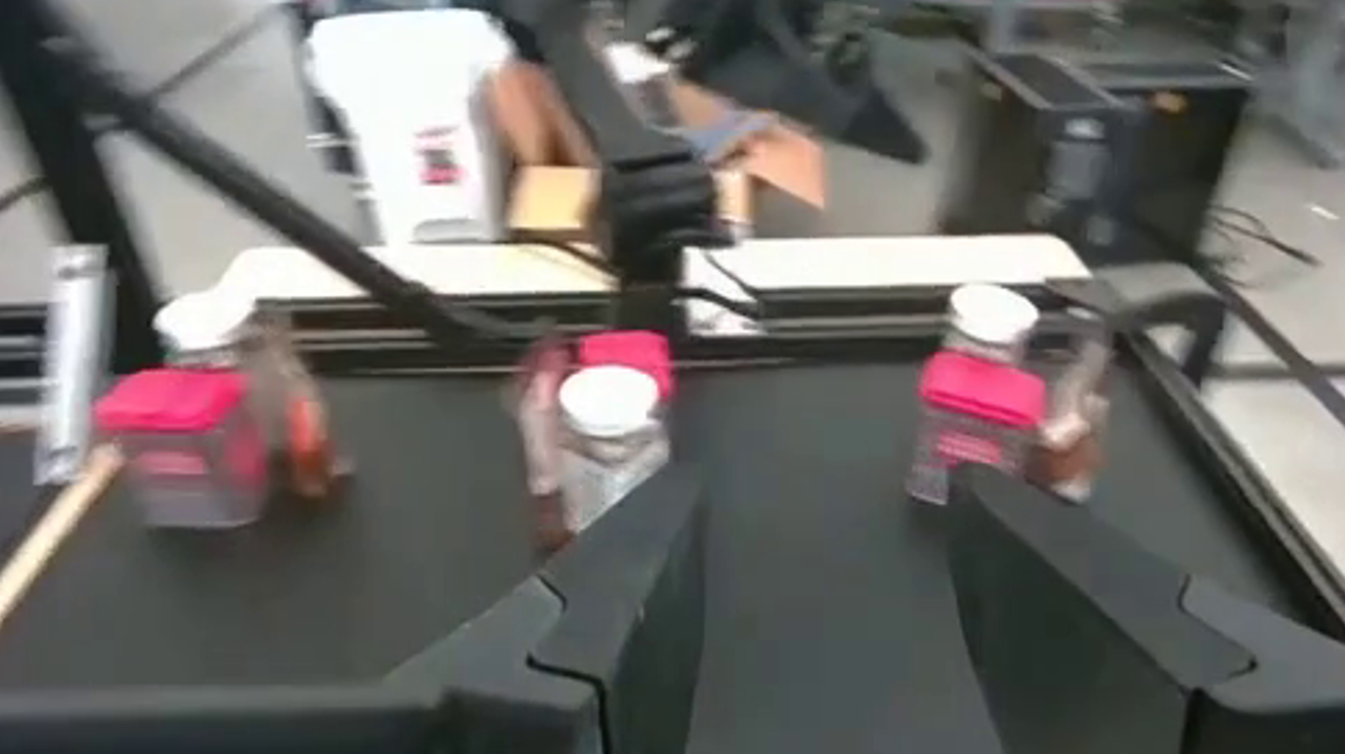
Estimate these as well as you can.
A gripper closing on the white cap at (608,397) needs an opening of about 5 cm.
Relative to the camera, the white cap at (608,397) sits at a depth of 46 cm.
